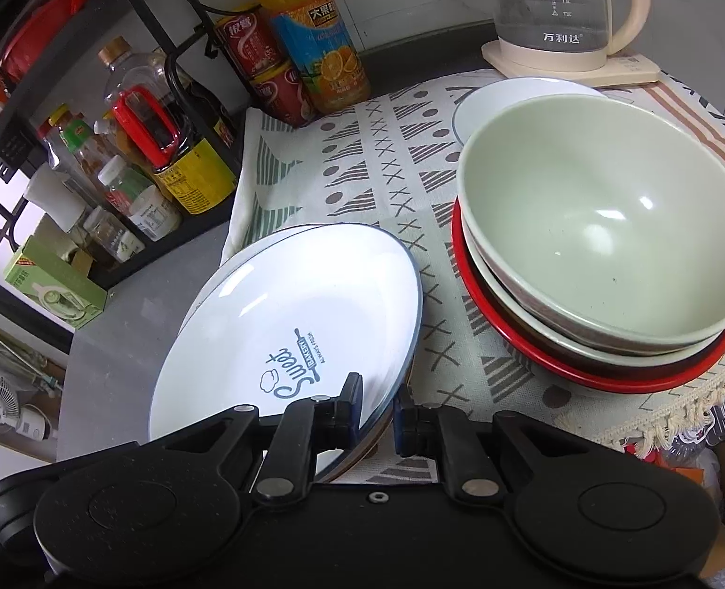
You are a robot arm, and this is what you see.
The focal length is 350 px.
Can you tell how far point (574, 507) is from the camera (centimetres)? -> 4.3 centimetres.
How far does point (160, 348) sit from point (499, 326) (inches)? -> 13.3 inches.
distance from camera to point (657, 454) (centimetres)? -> 14.0 centimetres.
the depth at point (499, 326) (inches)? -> 5.2 inches.
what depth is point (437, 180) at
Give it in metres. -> 0.295 metres.
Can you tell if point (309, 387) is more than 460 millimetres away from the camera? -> No.
